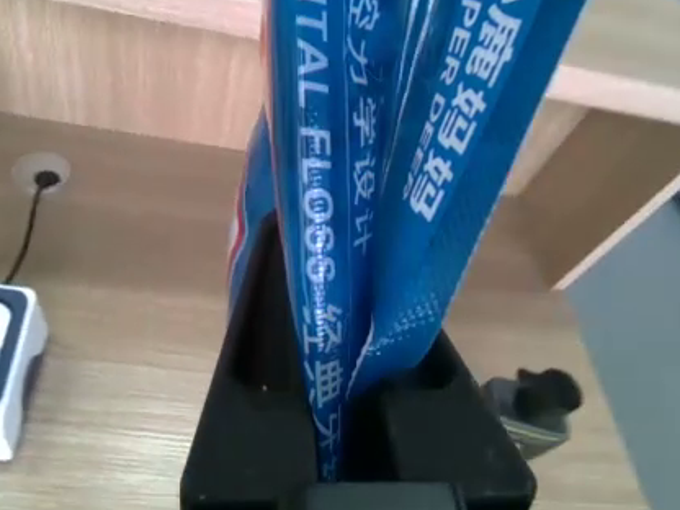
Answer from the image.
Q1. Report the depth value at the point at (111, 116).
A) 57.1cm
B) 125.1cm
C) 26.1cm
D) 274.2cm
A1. A)

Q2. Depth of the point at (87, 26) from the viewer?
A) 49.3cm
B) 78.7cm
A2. A)

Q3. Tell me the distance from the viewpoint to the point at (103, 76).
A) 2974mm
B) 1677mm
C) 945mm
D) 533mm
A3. D)

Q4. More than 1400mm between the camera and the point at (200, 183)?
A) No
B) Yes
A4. A)

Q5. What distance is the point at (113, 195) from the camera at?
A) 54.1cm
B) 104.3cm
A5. A)

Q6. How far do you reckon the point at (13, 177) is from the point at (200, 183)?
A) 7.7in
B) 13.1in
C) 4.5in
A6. A)

